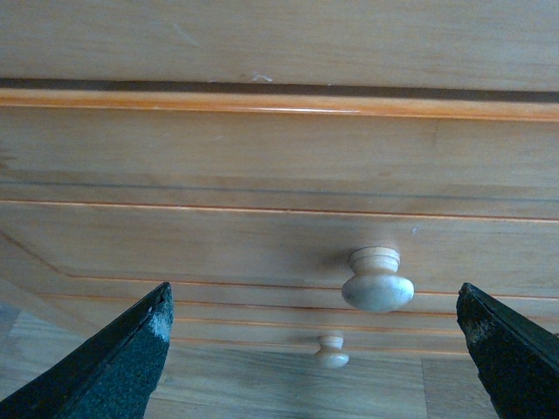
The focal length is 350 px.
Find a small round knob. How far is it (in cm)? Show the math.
Pixel: (376, 288)
Edge pixels: (378, 247), (378, 311)
Size in the image = 311 - 247 = 64 px
Actual size: about 2.2 cm
Depth = focal length * actual size / size in the image = 350 * 2.2 / 64 = 12.0 cm
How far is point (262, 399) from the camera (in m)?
0.399
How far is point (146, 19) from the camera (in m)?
0.062
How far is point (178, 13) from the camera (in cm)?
6.1
